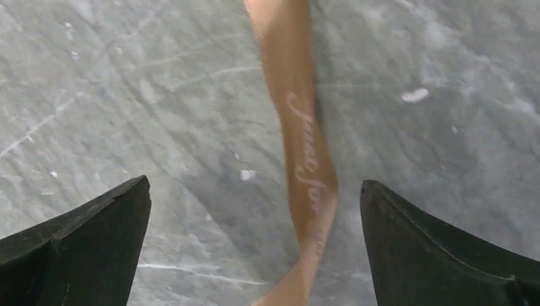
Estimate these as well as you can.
Measured from the camera, point 81,11 is 15 cm away.
Seen from the camera, point 284,28 lies at a depth of 14 cm.
Measured from the camera, the closer of point 149,122 and point 150,253 is point 149,122.
Point 81,11 and point 284,28 sit about 8 cm from each other.
The camera sees point 535,235 at a depth of 15 cm.
